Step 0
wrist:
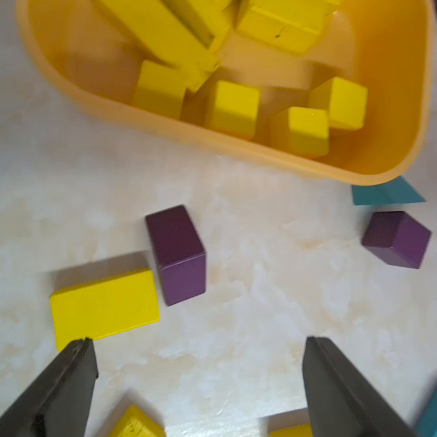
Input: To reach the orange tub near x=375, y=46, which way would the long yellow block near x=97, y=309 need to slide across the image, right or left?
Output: right
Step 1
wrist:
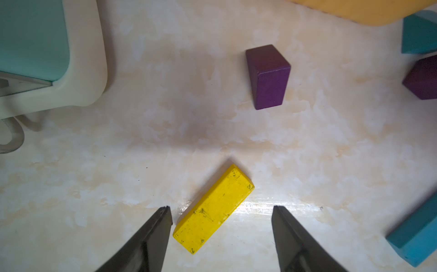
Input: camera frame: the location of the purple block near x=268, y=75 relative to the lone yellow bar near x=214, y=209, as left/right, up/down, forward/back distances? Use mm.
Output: 46mm to the right, 116mm up and 21mm back
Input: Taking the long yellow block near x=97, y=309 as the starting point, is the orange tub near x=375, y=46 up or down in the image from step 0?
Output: up
